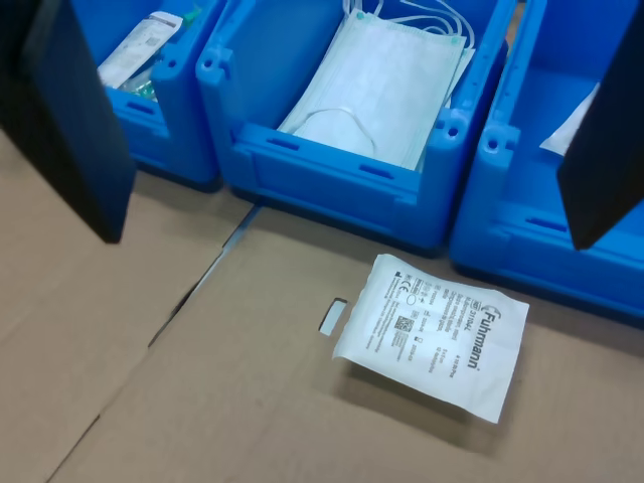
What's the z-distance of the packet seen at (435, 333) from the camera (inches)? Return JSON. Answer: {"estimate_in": 12.4}
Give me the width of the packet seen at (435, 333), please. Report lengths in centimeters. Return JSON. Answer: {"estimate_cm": 8.5}
